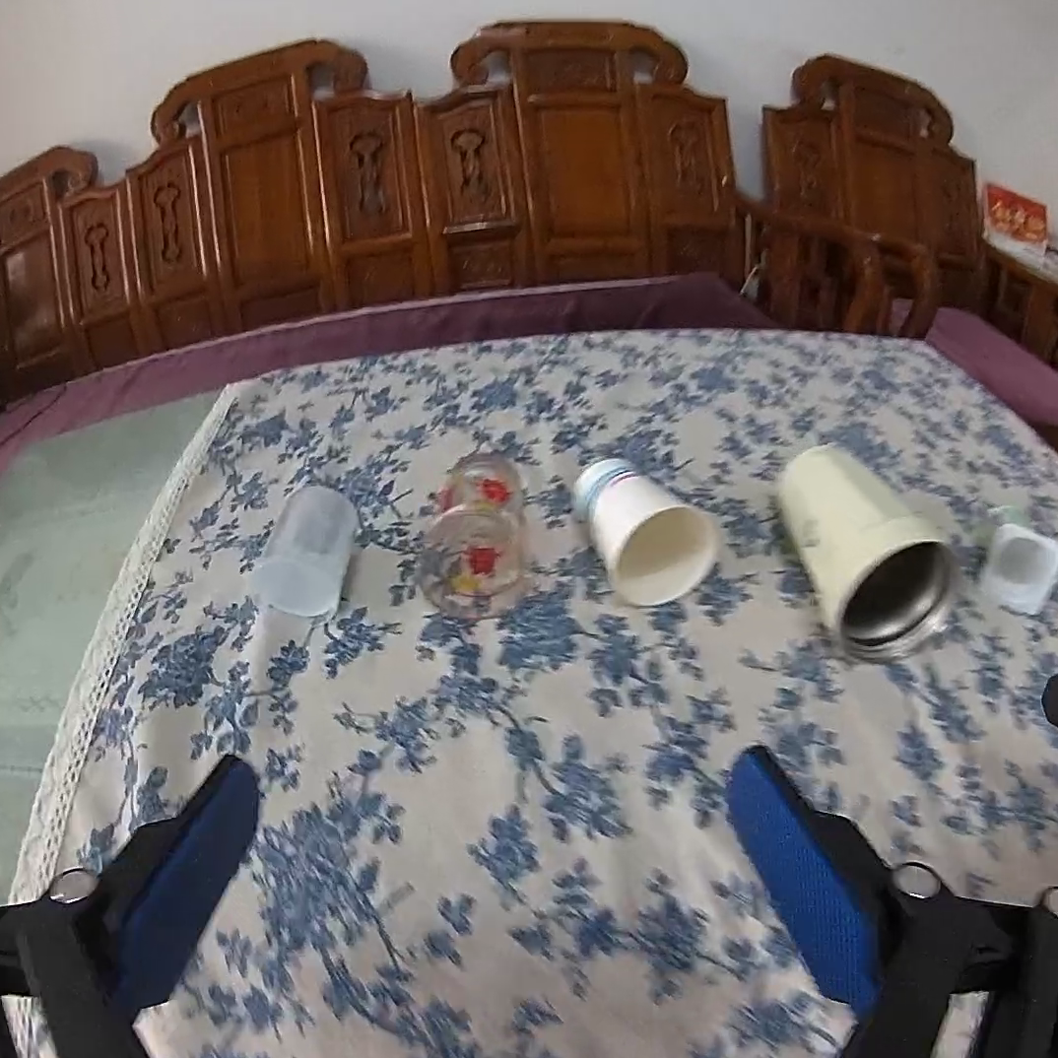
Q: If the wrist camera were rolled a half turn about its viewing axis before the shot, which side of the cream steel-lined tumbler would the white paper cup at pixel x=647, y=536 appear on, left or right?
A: right
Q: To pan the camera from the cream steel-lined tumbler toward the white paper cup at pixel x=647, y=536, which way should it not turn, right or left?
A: right
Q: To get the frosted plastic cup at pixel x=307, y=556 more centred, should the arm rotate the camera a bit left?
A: yes
